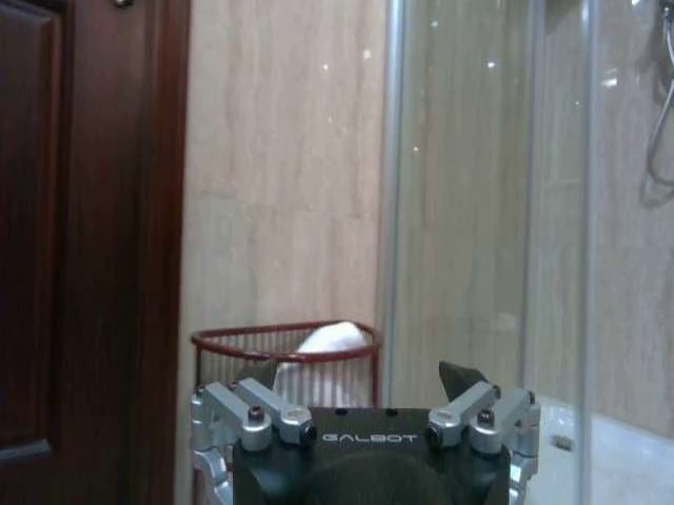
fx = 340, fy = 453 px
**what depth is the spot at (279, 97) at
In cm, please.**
~79.7cm

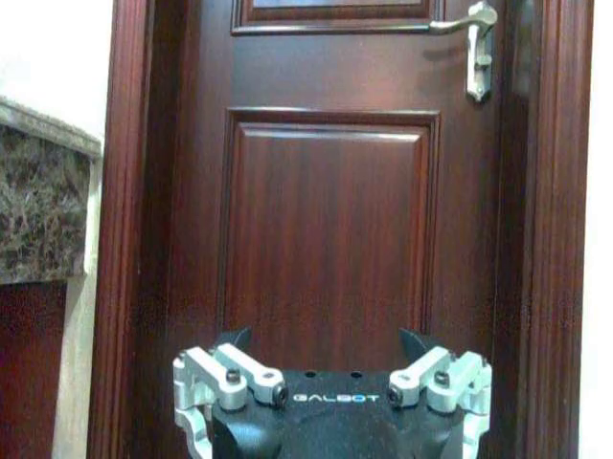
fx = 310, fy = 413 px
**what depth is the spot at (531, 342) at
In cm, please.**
~48.8cm

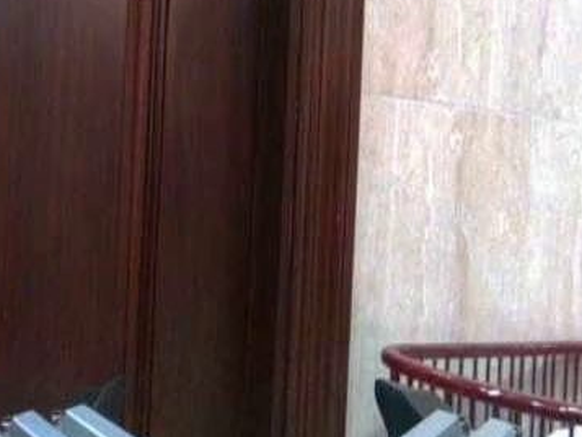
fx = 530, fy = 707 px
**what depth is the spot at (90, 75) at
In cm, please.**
~58.2cm

